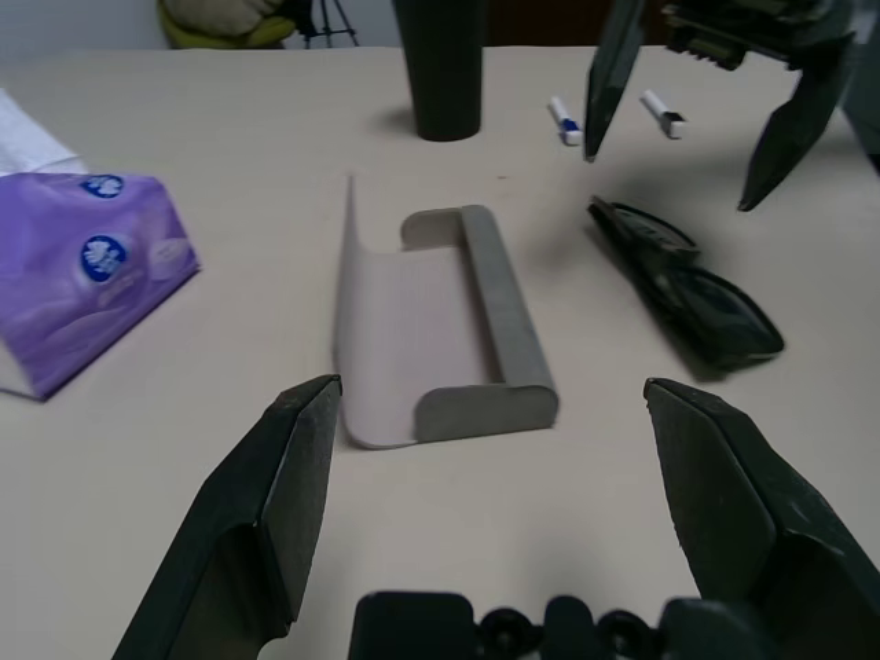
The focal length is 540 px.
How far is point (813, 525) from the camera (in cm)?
7.1
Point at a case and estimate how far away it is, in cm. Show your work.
Pixel: (440, 325)
Endpoints: (335, 316), (520, 292)
Span in the image = sqrt((520 - 335)^2 + (316 - 292)^2) = 187 px
Physical span ≈ 9.6 cm
Depth = focal length * physical span / span in the image = 540 * 9.6 / 187 = 27.7 cm
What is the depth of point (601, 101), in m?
0.22
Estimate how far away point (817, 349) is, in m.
0.24
